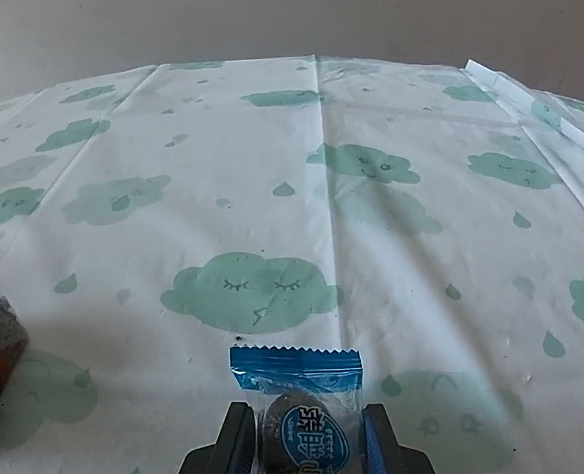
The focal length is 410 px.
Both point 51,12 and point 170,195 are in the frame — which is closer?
point 170,195

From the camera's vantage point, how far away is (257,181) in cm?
23.0

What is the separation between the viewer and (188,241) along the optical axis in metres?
0.191

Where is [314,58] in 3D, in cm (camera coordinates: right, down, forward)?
(2.4, -20.3, 43.0)

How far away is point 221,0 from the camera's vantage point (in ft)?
3.051

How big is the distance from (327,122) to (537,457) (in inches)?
9.74

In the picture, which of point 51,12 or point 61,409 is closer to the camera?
point 61,409

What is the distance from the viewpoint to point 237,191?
22.3 centimetres

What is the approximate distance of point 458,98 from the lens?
34.8cm

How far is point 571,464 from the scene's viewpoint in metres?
0.102

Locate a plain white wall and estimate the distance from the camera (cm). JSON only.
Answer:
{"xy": [302, 5], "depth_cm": 93.1}

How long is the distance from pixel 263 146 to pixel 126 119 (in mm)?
137

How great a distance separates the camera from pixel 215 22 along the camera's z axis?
96.9 cm

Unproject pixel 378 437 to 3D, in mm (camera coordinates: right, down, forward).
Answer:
(22, 49, 92)

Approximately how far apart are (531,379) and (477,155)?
176 mm

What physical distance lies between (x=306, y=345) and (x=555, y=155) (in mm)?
262

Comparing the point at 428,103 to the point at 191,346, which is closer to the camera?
the point at 191,346

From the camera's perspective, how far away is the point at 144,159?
10.14 inches
